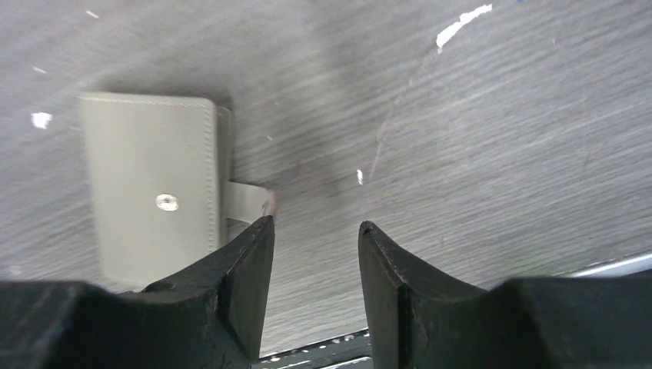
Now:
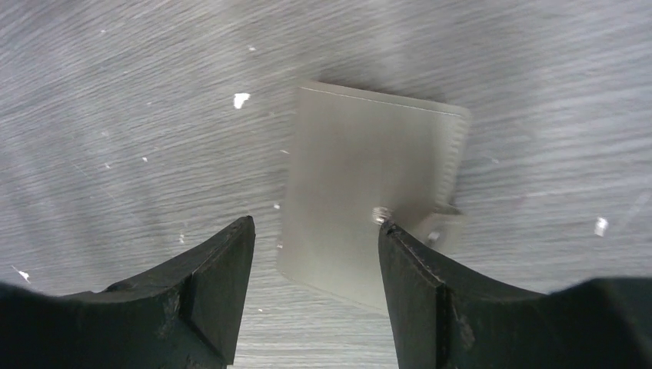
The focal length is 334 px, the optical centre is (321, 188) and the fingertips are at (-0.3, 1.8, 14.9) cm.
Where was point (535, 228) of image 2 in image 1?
[315, 189]
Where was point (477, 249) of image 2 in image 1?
[278, 217]
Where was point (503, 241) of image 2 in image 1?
[296, 205]
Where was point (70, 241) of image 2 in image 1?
out of view
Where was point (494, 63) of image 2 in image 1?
[246, 57]
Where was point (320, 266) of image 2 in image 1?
[142, 259]
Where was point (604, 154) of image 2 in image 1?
[343, 119]
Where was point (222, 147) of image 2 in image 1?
[36, 168]
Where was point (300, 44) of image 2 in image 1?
[82, 60]
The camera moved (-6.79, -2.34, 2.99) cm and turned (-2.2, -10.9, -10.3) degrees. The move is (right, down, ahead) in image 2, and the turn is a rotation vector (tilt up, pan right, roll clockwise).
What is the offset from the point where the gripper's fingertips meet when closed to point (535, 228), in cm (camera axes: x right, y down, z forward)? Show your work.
Same point in image 1: (315, 189)
Lens distortion: small
Without the rotation = (315, 189) rotated by (2.2, 10.9, 10.3) degrees = (380, 181)
Parallax in x = 380 - 535 = -155 px
Pixels from centre = 380 - 321 = 59 px
Depth = (focal length * move right - pixels from centre * move ahead) / parallax = (334 * (-6.79) - 59 * 2.99) / (-155) = (-2267.86 - 176.41) / (-155) = -2444.27 / (-155) = 15.8 cm
Right of the camera = (x - centre x) * depth / focal length = (535 - 321) * 15.8 / 334 = 10.1 cm
Down from the camera = (y - centre y) * depth / focal length = (228 - 188) * 15.8 / 334 = 1.9 cm
From the fingertips = (right, down, depth) - fingertips = (10.1, 1.9, 15.8) - (-0.3, 1.8, 14.9) = (10.4, 0.1, 0.9) cm
Would closing now pinch that exact spot? no
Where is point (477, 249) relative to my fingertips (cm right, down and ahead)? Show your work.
Same point in image 1: (278, 217)
Lens distortion: small
Without the rotation = (278, 217) rotated by (2.2, 10.9, 10.3) degrees = (338, 202)
Parallax in x = 338 - 477 = -139 px
Pixels from centre = 338 - 321 = 17 px
Depth = (focal length * move right - pixels from centre * move ahead) / parallax = (334 * (-6.79) - 17 * 2.99) / (-139) = (-2267.86 - 50.83) / (-139) = -2318.69 / (-139) = 16.7 cm
Right of the camera = (x - centre x) * depth / focal length = (477 - 321) * 16.7 / 334 = 7.8 cm
Down from the camera = (y - centre y) * depth / focal length = (249 - 188) * 16.7 / 334 = 3.0 cm
From the fingertips = (right, down, depth) - fingertips = (7.8, 3.0, 16.7) - (-0.3, 1.8, 14.9) = (8.1, 1.2, 1.8) cm
Would closing now pinch that exact spot? no
